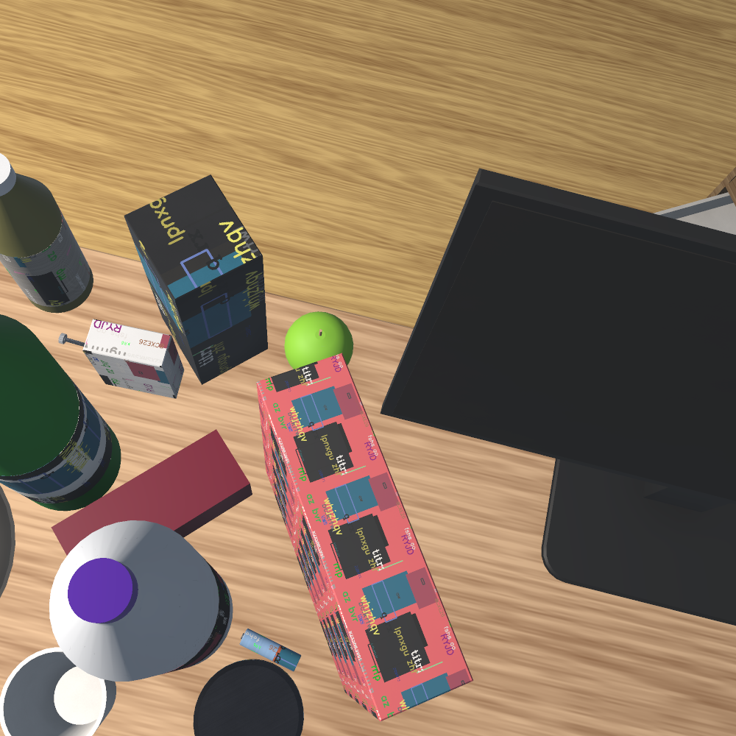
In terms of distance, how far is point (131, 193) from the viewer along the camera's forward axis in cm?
184.9

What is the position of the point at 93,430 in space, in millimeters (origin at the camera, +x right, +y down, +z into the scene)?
(-206, 47, 612)

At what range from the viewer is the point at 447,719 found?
2.213ft

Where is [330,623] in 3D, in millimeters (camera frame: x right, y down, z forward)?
(-25, 173, 552)

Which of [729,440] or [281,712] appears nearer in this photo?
[729,440]

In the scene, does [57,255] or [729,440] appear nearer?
[729,440]

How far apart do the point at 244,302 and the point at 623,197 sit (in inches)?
61.44

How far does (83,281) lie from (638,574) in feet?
1.837

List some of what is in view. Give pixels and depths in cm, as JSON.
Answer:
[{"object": "box", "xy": [135, 358], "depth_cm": 65.3}]

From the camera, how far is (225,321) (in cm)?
64.4

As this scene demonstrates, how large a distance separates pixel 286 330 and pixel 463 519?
23.9 cm

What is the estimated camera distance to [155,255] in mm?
569

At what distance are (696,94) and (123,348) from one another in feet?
6.247

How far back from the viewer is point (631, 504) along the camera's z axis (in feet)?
2.421

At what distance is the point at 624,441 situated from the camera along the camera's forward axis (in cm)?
57.6

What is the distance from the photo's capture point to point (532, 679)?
0.691m

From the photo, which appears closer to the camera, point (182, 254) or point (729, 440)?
point (729, 440)

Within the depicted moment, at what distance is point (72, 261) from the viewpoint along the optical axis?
699 mm
